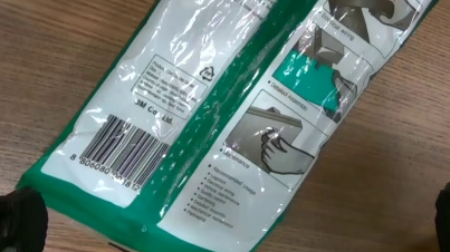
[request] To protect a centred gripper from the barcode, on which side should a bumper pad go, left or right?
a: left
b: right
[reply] a: left
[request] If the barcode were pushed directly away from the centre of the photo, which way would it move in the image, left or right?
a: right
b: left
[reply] b: left
